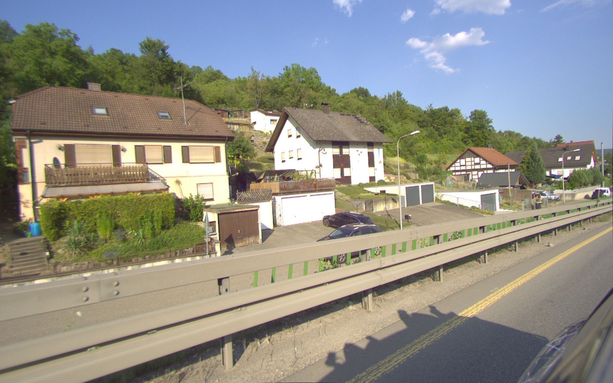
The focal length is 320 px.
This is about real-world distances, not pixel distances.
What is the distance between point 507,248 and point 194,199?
20.1 meters

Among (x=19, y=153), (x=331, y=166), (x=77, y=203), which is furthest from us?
(x=331, y=166)

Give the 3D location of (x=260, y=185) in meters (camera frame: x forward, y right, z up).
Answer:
(29.03, -3.81, 0.17)

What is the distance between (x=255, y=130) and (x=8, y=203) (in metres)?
45.7

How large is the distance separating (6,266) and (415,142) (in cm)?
7432

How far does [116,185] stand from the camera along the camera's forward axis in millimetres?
19281

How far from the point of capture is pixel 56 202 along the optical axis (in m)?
15.9

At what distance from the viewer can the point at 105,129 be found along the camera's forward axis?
20.1 metres

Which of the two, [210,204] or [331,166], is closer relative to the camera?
[210,204]

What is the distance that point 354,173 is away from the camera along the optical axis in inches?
1648

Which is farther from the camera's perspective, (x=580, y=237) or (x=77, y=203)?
(x=77, y=203)

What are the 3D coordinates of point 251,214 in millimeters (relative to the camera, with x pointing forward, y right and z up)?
(20684, -3325, -1677)

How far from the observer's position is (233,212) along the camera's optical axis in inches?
787

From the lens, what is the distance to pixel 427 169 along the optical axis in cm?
5821

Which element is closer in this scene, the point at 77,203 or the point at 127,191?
the point at 77,203

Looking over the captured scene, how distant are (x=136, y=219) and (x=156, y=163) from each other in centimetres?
555

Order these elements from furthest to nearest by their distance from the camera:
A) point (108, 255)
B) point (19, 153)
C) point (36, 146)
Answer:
point (19, 153)
point (36, 146)
point (108, 255)

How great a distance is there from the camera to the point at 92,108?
70.9 feet

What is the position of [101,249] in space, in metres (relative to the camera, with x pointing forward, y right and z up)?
(16.04, -10.19, -3.01)

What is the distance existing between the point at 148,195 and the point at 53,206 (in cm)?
432

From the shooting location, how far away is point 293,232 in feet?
79.9

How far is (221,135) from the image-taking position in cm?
2422

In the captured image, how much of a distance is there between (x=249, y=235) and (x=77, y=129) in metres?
12.1
